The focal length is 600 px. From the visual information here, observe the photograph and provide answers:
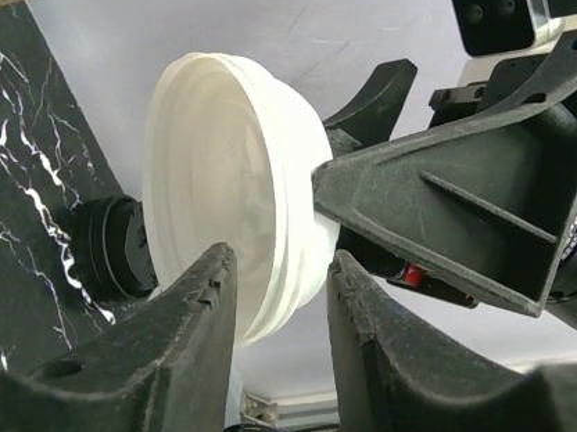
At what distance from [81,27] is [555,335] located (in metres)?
0.613

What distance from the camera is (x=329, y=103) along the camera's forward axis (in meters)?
0.537

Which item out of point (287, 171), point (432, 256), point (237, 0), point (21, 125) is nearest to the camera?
point (287, 171)

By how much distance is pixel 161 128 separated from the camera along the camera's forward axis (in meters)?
0.197

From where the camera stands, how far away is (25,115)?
0.427m

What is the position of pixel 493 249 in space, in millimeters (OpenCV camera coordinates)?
(63, 10, 186)

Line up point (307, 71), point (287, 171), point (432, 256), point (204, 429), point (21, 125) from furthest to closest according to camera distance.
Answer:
point (307, 71) → point (21, 125) → point (432, 256) → point (287, 171) → point (204, 429)

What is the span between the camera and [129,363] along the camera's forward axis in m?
0.078

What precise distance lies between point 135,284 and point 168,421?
0.420 metres

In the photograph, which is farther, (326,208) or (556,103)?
(556,103)

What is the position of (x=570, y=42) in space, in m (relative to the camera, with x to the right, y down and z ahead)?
(0.097, -0.060, 0.201)

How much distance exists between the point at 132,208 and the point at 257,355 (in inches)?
13.37

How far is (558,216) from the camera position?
18.6 centimetres

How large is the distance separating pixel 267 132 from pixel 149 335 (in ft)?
0.249

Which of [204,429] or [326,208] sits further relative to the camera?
[326,208]

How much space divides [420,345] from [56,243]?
0.400m

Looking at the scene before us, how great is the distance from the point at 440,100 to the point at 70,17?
0.347 meters

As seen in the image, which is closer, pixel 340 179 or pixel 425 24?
pixel 340 179

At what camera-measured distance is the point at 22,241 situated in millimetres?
400

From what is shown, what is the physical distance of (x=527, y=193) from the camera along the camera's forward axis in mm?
193

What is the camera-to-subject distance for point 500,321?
0.700 metres

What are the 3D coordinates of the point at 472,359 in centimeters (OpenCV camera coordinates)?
(2.4, 1.9, 8.0)

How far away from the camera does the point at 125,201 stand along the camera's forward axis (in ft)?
1.587
